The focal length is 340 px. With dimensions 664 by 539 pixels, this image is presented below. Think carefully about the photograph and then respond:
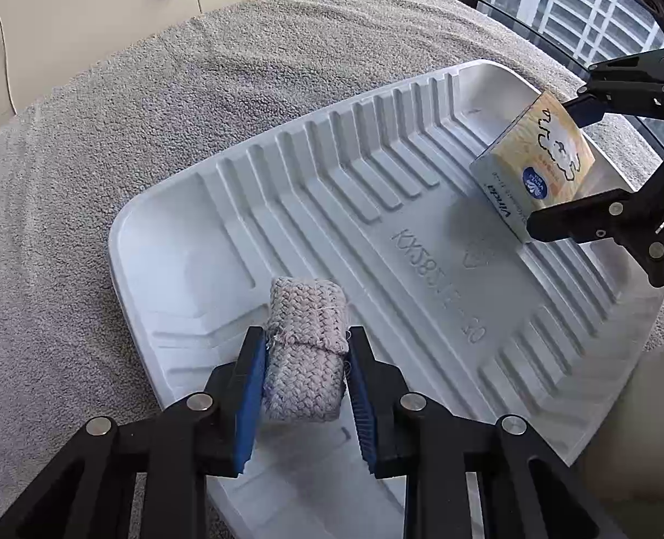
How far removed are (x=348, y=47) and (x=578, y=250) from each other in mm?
231

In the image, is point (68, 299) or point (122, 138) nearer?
point (68, 299)

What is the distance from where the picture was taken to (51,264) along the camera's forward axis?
0.15 metres

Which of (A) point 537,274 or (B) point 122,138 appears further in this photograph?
(B) point 122,138

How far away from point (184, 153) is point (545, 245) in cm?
21.9

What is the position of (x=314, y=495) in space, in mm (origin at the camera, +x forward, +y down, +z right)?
(111, 89, -5)

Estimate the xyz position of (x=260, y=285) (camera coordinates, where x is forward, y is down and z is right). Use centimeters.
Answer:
(14.8, 0.7, -3.2)

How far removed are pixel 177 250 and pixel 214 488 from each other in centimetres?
10.6

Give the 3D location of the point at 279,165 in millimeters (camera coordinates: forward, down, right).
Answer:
(157, -51, -25)

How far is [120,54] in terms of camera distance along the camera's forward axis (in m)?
0.24

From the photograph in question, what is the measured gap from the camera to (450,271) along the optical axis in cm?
15.5

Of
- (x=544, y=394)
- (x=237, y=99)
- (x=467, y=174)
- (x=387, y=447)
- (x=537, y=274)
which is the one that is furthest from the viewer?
(x=237, y=99)

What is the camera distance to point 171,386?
0.326ft

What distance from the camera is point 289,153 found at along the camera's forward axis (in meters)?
0.16

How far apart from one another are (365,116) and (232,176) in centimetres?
7.8

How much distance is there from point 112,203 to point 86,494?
0.562 feet

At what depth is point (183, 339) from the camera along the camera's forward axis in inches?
4.78

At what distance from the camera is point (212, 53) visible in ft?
0.76

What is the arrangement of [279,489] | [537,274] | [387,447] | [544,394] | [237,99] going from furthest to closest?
[237,99] > [537,274] > [544,394] > [279,489] > [387,447]

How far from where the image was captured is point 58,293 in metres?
0.14

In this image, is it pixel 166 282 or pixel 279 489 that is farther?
pixel 166 282

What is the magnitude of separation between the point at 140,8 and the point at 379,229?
416mm

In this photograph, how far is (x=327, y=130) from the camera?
0.16m
